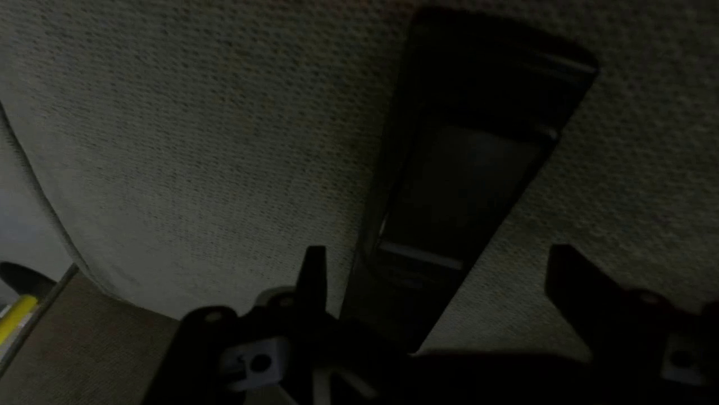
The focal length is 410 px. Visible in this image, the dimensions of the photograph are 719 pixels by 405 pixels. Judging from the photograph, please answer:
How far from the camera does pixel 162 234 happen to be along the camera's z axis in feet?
0.802

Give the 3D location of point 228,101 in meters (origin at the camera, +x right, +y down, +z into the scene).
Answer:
(-0.050, -0.039, 0.155)

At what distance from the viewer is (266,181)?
183 millimetres

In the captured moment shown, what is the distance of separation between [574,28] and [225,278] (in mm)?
234

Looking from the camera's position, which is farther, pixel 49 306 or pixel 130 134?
pixel 49 306

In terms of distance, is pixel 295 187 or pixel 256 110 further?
pixel 295 187

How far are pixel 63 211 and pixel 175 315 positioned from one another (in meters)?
0.157

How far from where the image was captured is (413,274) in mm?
174

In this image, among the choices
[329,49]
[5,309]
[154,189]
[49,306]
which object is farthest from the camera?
[5,309]

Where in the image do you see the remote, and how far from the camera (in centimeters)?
[460, 175], 12.9 centimeters

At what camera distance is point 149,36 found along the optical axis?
14.3cm

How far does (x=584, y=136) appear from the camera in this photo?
0.132m

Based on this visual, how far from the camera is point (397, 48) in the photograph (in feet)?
0.407

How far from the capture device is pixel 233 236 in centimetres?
22.4

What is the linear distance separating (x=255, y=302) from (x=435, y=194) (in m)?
0.190

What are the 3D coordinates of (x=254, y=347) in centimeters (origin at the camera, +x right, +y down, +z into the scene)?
(-2.9, 3.9, 11.2)

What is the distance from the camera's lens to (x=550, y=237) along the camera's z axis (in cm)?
16.9

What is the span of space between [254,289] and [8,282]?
2.184 m
